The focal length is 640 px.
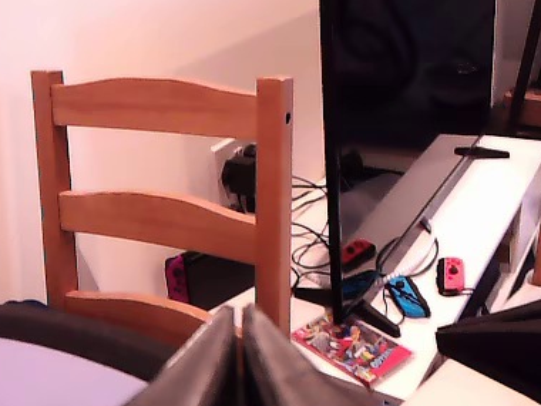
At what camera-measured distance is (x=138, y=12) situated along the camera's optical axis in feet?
3.12

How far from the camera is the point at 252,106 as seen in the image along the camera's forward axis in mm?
596

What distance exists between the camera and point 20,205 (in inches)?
32.72

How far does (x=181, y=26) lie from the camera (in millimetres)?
1045

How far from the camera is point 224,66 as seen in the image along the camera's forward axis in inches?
46.17

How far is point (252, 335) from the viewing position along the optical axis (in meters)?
0.12

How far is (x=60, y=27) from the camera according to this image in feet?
2.71

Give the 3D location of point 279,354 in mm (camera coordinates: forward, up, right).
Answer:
(108, -25, 1)

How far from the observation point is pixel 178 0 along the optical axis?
1.02 metres

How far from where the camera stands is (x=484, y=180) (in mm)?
1288

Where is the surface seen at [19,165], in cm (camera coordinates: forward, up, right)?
(81.5, 4.8, -32.7)

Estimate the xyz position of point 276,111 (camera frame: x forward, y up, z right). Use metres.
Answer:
(0.600, 0.085, 0.006)
